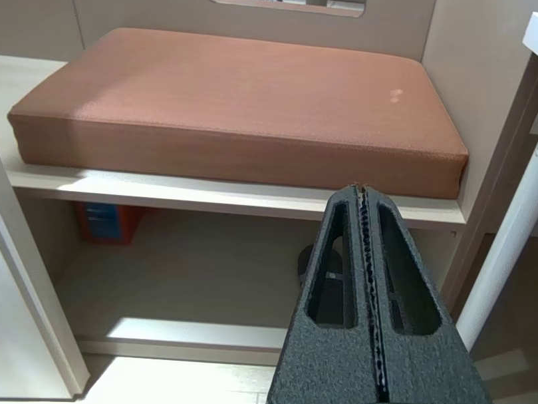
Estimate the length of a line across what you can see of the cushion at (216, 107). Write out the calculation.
True span ≈ 65.1 cm
Edges: (31, 91), (455, 128)
Span in pixels = sqrt((455 - 31)^2 + (128 - 91)^2) = 426 px
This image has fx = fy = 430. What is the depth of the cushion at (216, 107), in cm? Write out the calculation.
Distance = focal length * true span / span in pixels = 430 * 65.1 / 426 = 65.7 cm
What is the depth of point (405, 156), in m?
0.628
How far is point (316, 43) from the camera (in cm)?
93.6
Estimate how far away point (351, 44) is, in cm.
93.6
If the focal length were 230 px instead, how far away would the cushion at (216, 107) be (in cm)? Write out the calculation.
Distance = focal length * true span / span in pixels = 230 * 65.1 / 426 = 35.1 cm
